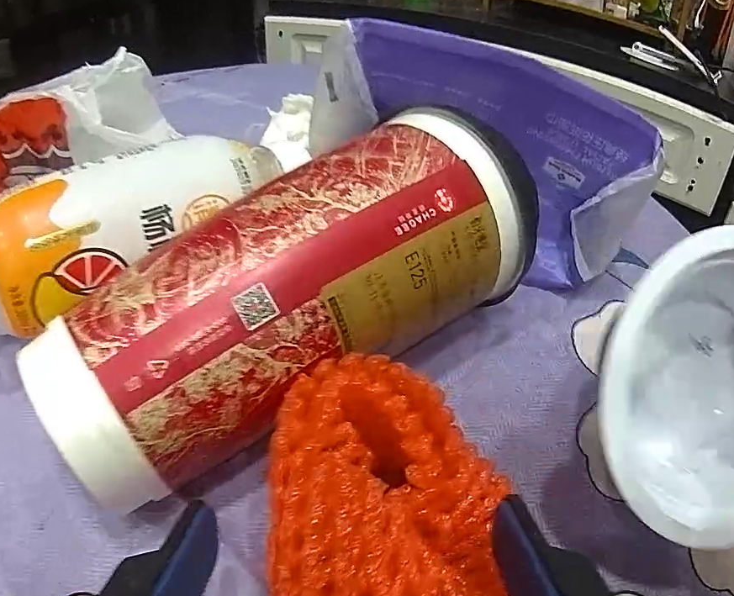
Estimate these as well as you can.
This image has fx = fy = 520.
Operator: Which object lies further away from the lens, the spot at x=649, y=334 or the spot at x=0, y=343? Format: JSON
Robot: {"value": "spot at x=0, y=343"}
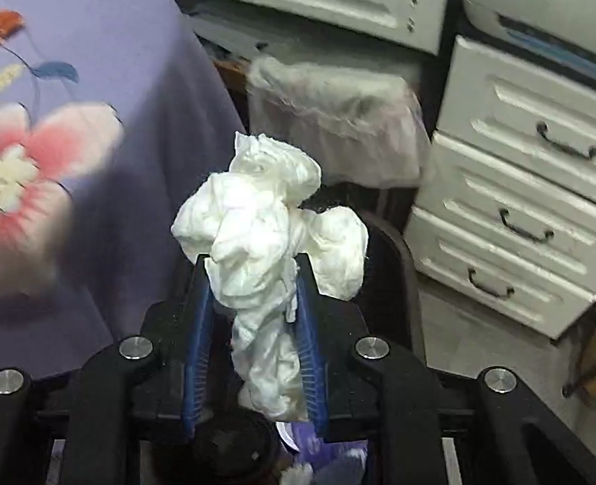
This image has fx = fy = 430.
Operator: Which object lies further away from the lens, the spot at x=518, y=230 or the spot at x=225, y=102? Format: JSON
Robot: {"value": "spot at x=518, y=230"}
